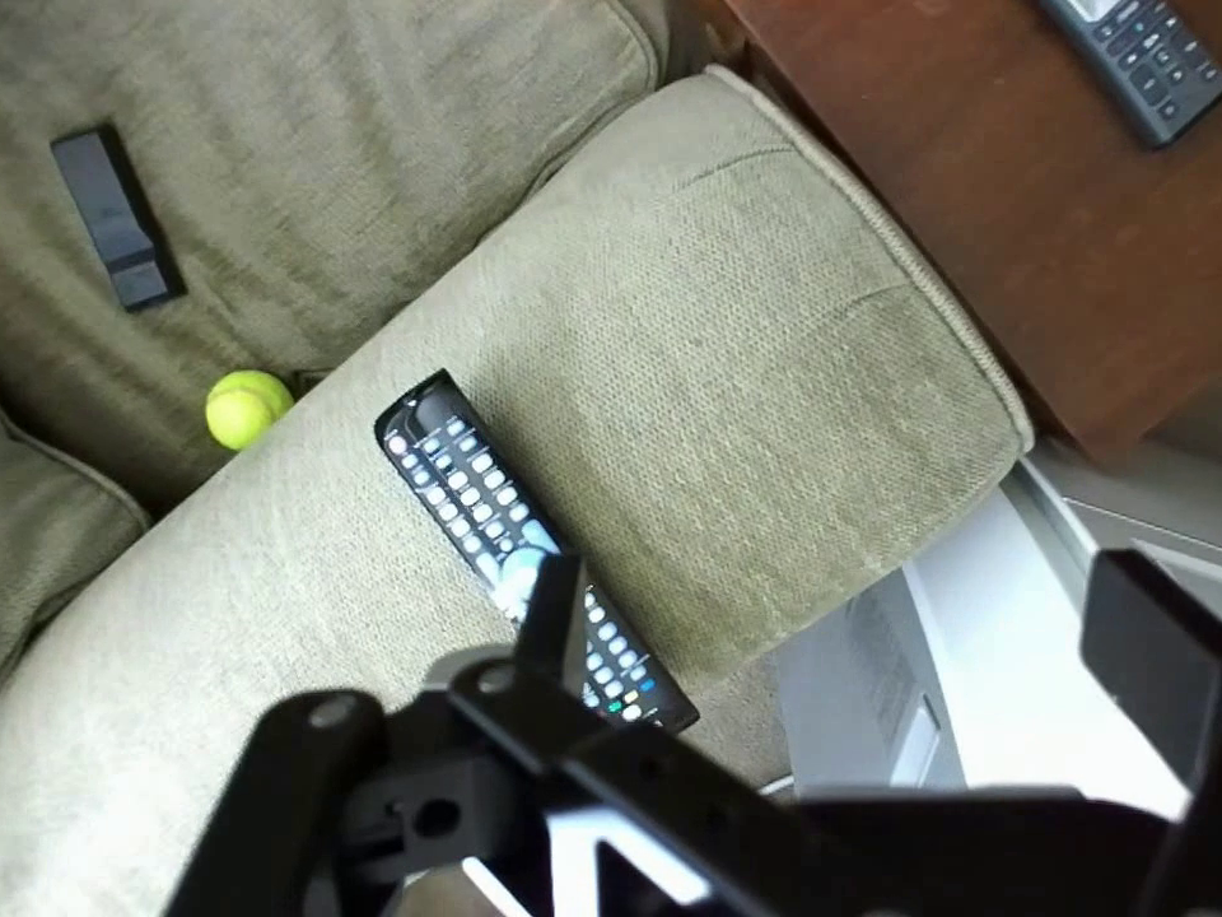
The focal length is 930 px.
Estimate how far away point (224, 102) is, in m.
0.65
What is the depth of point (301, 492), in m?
0.51
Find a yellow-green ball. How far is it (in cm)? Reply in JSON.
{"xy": [247, 403], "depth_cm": 67.2}
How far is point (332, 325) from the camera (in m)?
0.70
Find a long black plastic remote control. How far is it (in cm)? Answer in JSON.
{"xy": [434, 441], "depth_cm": 42.6}
